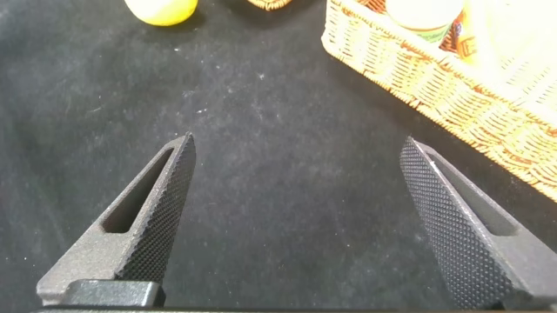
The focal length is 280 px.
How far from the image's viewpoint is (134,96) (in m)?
0.315

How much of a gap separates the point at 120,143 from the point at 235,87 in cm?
13.3

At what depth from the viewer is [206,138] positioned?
0.281m

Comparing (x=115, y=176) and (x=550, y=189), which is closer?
(x=550, y=189)

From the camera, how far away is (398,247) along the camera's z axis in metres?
0.218

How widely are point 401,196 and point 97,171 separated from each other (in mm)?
287

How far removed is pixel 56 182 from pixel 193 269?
17.4cm

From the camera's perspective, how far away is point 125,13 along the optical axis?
37.7 centimetres

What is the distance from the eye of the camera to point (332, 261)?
221 millimetres

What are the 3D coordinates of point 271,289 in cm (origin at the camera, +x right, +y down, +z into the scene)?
(-0.3, 10.1, 21.8)

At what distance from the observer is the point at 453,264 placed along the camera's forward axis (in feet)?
0.274

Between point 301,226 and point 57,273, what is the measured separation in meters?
0.184

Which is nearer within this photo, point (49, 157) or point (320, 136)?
point (320, 136)

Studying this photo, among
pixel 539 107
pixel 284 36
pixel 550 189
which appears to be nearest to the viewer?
pixel 539 107

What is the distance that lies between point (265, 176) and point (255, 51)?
153mm

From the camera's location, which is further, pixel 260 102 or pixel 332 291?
pixel 260 102

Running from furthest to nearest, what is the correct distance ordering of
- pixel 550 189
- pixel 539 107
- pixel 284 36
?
pixel 284 36 > pixel 550 189 > pixel 539 107

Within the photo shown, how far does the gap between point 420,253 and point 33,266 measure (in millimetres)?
327

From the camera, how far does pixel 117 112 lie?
30.8cm

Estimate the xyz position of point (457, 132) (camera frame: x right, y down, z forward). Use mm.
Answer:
(159, -24, 247)

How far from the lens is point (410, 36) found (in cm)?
21.8

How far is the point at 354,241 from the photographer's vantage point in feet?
0.736

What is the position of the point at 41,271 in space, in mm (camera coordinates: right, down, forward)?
(-205, 98, 244)
